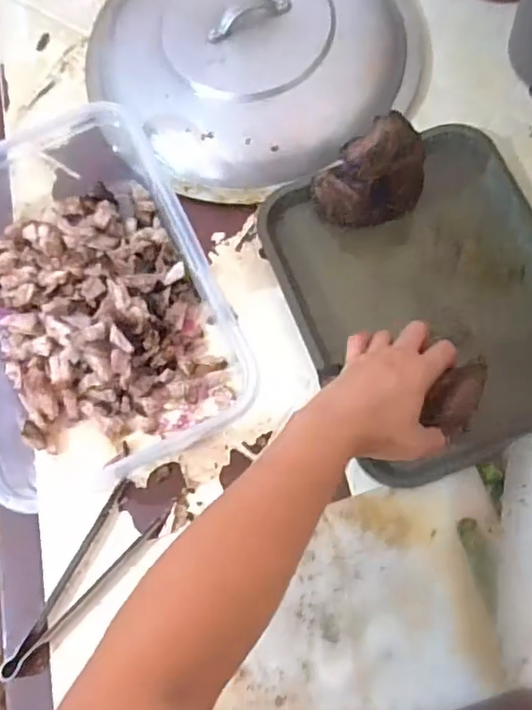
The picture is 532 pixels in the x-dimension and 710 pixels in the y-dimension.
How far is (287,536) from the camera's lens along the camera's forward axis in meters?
0.354

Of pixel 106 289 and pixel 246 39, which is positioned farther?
pixel 246 39

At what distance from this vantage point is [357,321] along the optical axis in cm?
59.2

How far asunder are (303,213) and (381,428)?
0.294 m

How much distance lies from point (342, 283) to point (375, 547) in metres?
0.263

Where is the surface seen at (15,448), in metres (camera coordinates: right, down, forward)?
(-0.234, 0.089, 0.551)

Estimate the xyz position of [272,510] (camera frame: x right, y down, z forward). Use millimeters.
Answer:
(4, 94, 346)

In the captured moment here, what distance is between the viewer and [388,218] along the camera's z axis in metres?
0.614

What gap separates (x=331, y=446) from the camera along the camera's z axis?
388mm

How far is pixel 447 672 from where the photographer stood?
45.5cm

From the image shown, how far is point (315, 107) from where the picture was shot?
659mm

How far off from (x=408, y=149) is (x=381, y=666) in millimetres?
471

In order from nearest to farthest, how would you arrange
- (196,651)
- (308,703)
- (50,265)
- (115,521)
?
(196,651), (308,703), (115,521), (50,265)

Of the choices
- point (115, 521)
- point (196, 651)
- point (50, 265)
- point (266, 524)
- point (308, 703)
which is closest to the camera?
point (196, 651)

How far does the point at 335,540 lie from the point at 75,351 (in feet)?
0.999

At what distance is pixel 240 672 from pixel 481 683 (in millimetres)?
202

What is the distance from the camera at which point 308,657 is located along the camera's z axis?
1.581 ft

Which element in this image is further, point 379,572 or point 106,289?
point 106,289

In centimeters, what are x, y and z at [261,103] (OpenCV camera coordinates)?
(-0.3, -26.2, 66.1)

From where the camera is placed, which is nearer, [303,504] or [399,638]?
[303,504]

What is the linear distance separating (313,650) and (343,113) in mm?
543

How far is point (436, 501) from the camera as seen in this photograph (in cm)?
51.3

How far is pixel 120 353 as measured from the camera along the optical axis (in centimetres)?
56.7
